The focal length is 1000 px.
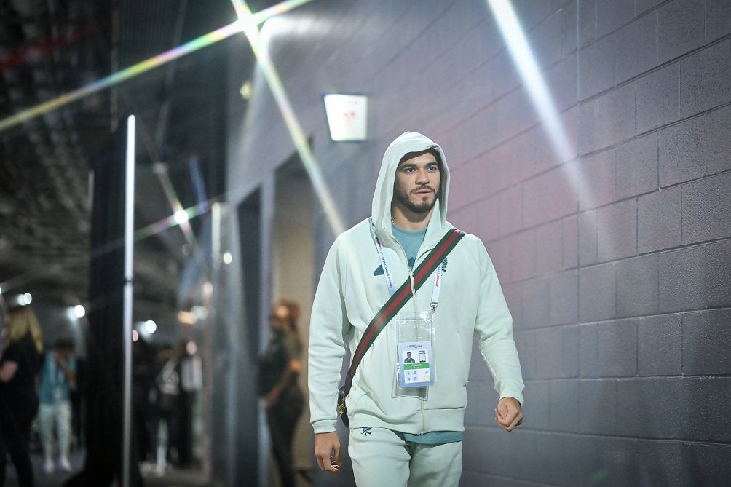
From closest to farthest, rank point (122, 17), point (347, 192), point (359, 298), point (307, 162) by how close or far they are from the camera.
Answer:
point (359, 298), point (347, 192), point (307, 162), point (122, 17)

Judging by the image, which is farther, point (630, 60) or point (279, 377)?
point (279, 377)

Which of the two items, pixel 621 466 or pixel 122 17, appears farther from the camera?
pixel 122 17

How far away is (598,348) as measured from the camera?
131 inches

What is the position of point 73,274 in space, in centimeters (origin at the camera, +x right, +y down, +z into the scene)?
(-962, 101, 3312)

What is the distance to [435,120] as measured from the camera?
15.3 feet

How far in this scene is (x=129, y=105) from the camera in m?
13.1

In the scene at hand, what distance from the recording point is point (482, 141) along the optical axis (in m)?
4.19

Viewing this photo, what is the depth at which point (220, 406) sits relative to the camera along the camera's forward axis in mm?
10875

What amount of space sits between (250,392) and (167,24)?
366 centimetres

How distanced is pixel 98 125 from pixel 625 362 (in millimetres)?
11500

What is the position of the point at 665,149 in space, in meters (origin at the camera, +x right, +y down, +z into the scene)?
(0.89, -0.28, 2.97)

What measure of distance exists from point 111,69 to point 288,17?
12.9 ft

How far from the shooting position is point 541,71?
3.72 metres

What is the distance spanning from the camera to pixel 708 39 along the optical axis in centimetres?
279

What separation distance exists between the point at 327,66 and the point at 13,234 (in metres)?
19.7

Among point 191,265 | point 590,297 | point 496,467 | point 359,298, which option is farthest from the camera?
point 191,265

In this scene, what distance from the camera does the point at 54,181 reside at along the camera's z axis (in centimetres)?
1752

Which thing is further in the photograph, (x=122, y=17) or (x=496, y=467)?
(x=122, y=17)

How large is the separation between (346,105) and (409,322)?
3106 mm

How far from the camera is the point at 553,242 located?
3.62 metres

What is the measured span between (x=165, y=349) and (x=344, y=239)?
16.4 meters

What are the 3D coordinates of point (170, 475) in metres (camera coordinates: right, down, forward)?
(-2.28, 2.70, 11.69)
